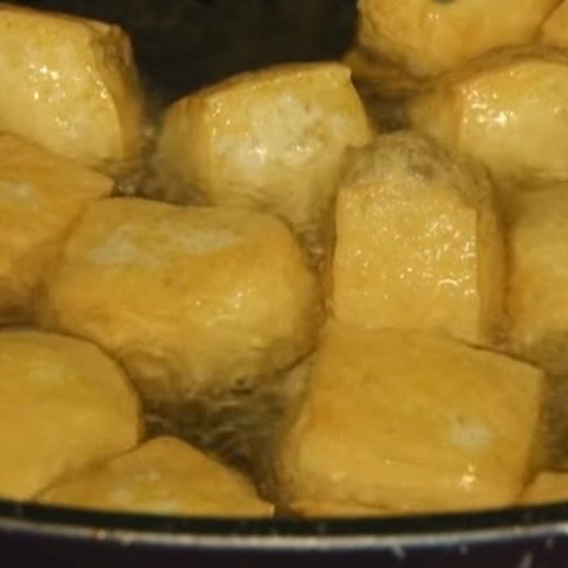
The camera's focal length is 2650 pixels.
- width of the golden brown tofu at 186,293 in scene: 1.7 in
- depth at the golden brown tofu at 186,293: 16.4 in
